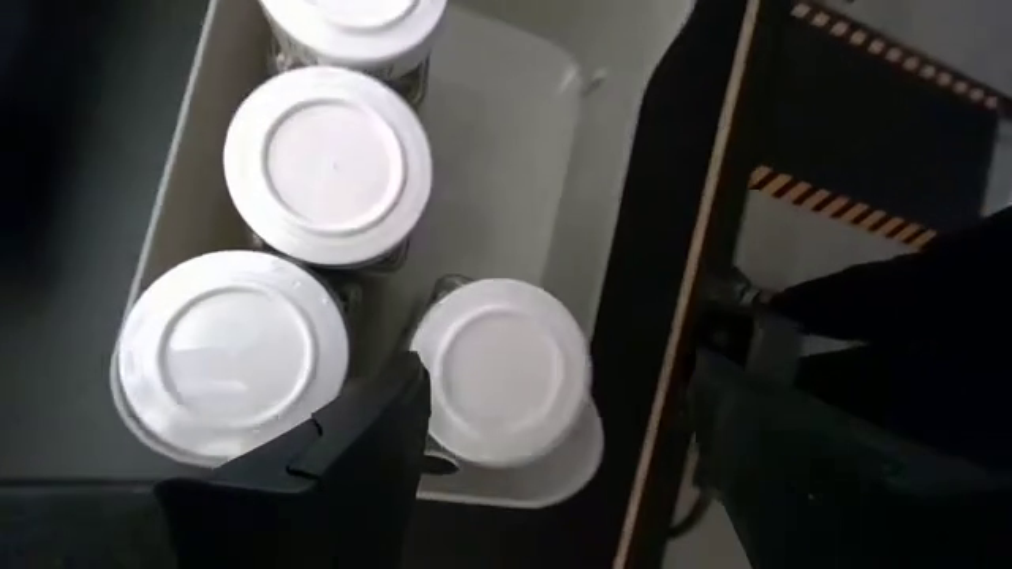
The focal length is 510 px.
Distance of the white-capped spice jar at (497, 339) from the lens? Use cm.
Approx. 11.7 centimetres.

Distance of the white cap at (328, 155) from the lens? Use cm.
Approx. 11.0 centimetres.

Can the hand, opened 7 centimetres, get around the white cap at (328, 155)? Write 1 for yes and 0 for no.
1

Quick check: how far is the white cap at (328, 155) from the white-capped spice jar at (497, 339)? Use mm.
Approx. 55 millimetres.

